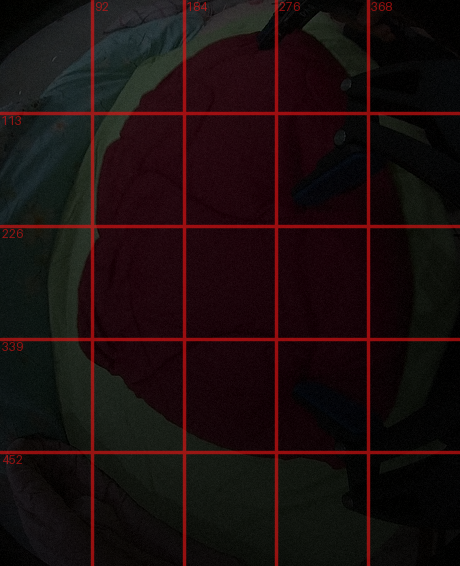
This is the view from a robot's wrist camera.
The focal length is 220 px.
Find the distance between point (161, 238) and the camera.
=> It's about 13.8cm away.
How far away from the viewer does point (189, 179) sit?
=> That's 13.1cm.
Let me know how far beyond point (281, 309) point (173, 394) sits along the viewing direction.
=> My estimate is 3.1cm.
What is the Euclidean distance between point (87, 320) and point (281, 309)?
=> The distance is about 18.9cm.
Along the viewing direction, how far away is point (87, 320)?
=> 18.5cm, roughly.
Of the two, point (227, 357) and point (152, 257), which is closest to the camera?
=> I'd say point (227, 357).
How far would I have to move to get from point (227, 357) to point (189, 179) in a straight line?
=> Estimated: 11.4cm.
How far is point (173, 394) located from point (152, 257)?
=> Best guess: 9.4cm.
